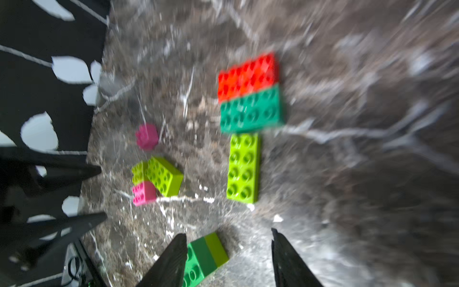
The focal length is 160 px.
After swapping the long lime green brick seen at (244,151) with the small pink cube seen at (147,134), is the long lime green brick seen at (244,151) on the left or right side of the small pink cube seen at (147,134), as seen by the camera?
A: right B: left
B: left
To stop the small pink cube seen at (147,134) from being pushed sideways into the long lime green brick seen at (244,151), which side of the small pink cube seen at (147,134) should a stopper go on, right or left, as the camera sees it?
A: left B: right
B: right
Applying a synthetic depth-of-field filter focused right near the lens, which would lose less detail, the small pink cube seen at (147,134) or the long lime green brick seen at (244,151)?
A: the long lime green brick B: the small pink cube
A: the long lime green brick
